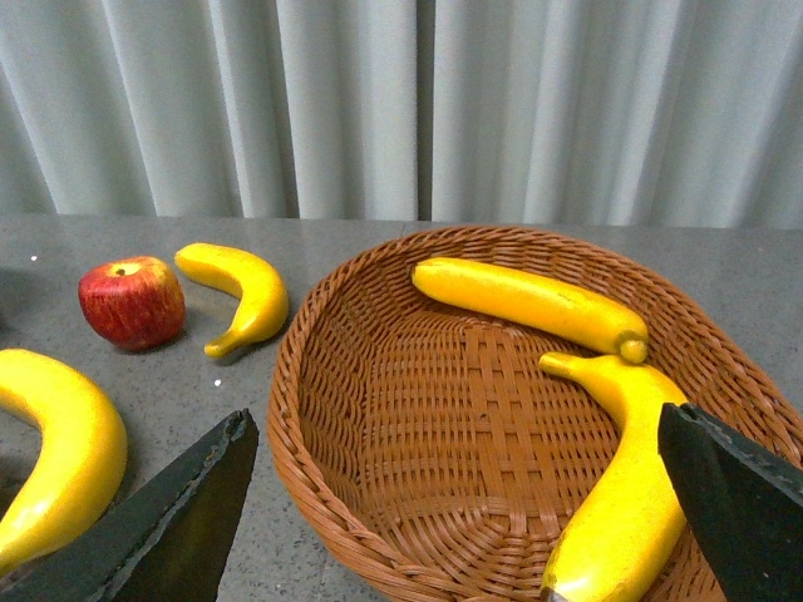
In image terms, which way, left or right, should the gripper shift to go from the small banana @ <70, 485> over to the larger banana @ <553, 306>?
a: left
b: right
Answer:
b
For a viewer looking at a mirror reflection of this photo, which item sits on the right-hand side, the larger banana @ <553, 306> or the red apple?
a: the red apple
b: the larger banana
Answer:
a
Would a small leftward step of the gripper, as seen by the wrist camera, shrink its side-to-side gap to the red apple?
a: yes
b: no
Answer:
a
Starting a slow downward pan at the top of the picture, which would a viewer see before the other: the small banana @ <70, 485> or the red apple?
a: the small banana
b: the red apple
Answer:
b
